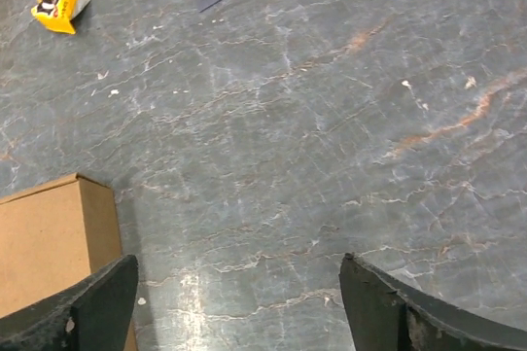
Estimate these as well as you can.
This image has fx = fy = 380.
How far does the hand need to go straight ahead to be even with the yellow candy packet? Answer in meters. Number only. 0.318
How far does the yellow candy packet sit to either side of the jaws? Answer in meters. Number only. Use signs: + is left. 0.172
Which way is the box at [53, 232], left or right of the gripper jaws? left
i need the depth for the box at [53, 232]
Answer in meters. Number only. 0.300
